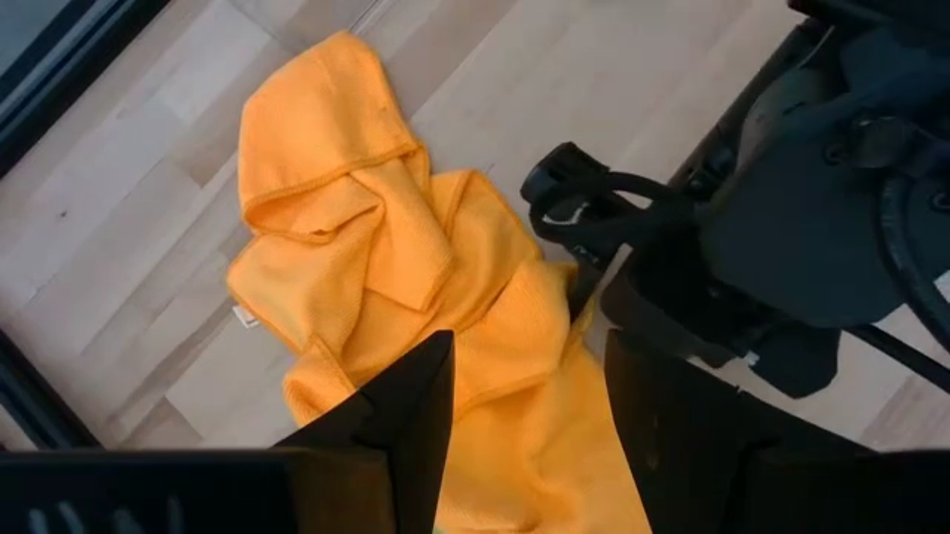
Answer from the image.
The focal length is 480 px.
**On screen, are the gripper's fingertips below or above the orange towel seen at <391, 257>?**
The gripper's fingertips appear below the orange towel seen at <391, 257> in the picture.

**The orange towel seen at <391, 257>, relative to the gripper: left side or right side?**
Should be left.

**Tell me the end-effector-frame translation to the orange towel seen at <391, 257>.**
Go 73 mm left, 51 mm down and 225 mm forward.

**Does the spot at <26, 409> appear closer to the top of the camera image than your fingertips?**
No.

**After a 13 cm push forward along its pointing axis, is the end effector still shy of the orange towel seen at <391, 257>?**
Yes

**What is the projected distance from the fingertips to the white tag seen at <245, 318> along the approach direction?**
229 mm more.

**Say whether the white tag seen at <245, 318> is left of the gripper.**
Yes

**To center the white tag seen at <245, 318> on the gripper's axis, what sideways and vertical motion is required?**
In the gripper's own frame, pointing the fingers straight at the white tag seen at <245, 318> calls for a shift of 187 mm left and 100 mm down.

